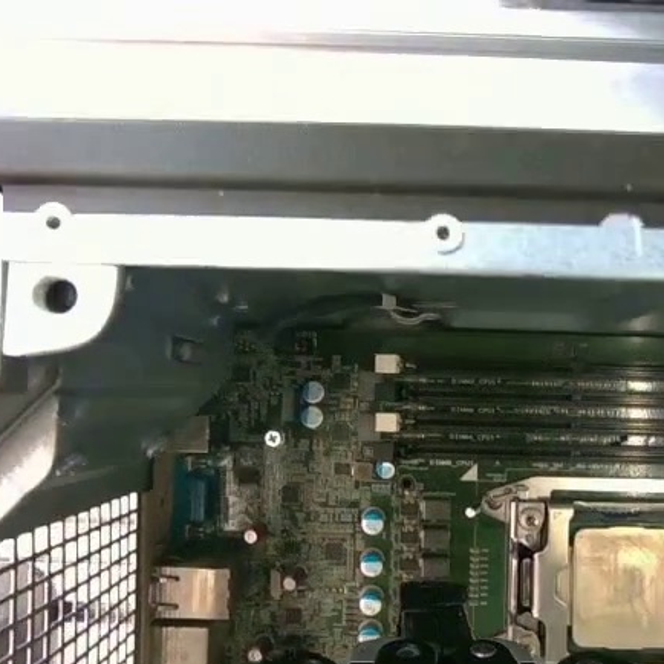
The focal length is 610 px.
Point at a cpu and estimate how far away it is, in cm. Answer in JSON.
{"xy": [635, 588], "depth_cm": 21.6}
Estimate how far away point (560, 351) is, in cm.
22.5
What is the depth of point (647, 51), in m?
0.076
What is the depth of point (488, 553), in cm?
22.3
